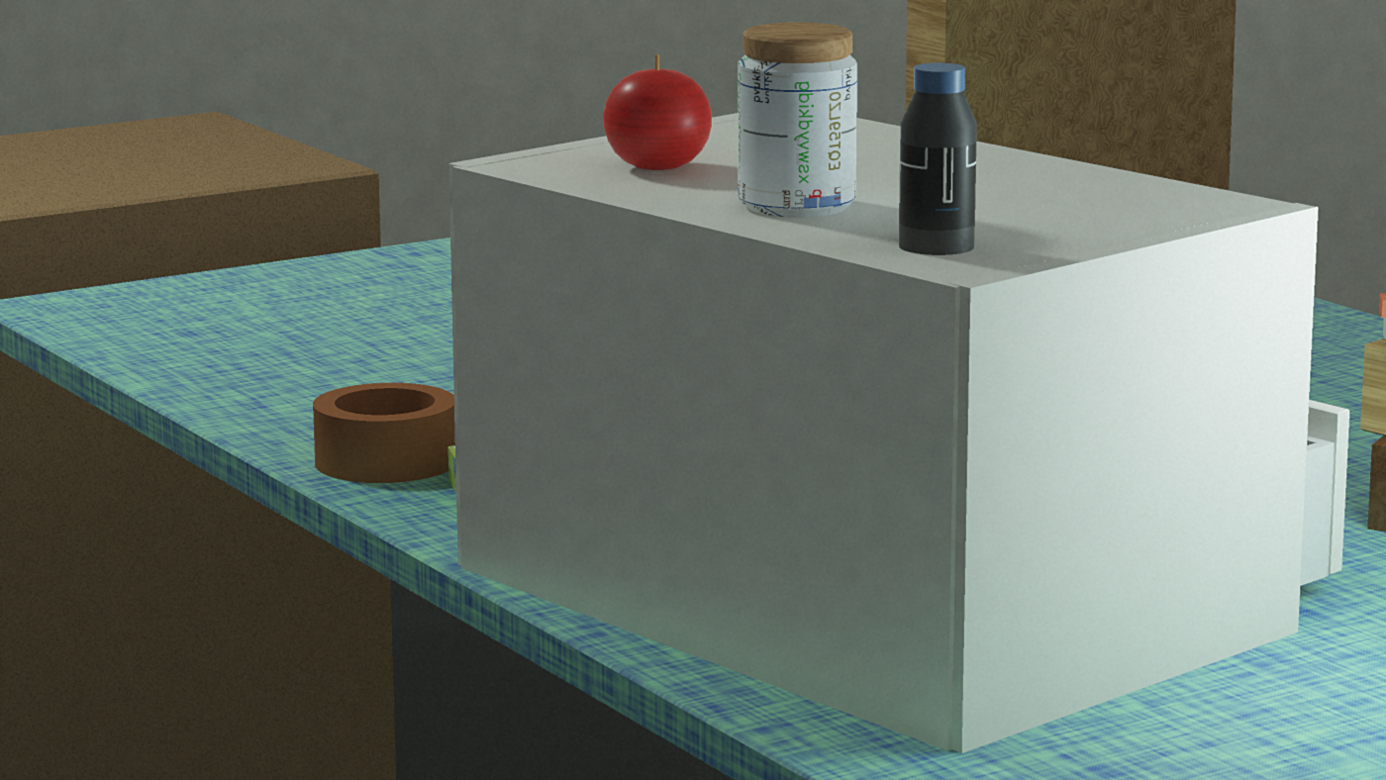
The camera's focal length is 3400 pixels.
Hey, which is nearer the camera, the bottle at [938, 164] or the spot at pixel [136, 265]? The bottle at [938, 164]
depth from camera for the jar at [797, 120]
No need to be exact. 2.1 m
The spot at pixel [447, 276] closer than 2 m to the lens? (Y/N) N
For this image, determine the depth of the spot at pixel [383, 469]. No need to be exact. 2.5 m
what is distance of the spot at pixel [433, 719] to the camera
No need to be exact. 4.5 m
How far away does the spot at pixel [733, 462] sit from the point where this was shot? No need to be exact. 2.1 m
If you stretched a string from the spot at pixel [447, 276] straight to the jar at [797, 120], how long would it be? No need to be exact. 1.1 m
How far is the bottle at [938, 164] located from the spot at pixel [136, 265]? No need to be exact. 1.8 m
